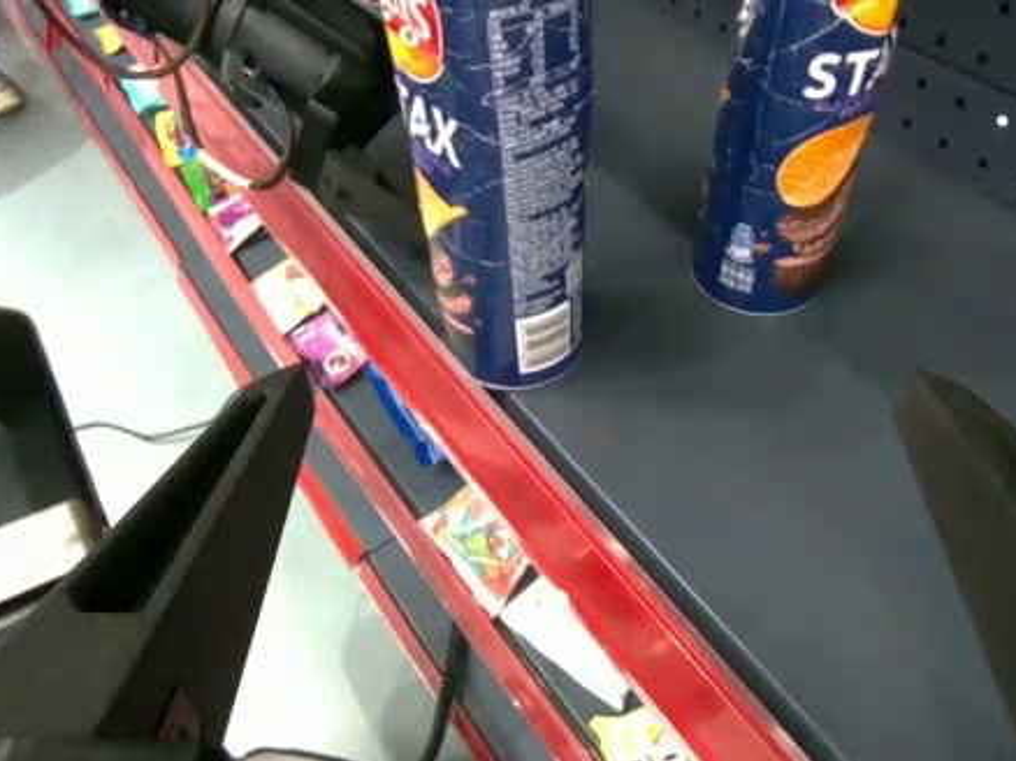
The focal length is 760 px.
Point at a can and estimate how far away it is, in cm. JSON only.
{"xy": [490, 56], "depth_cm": 20.5}
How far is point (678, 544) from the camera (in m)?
0.271
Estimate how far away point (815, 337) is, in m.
0.329
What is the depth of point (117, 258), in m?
1.722
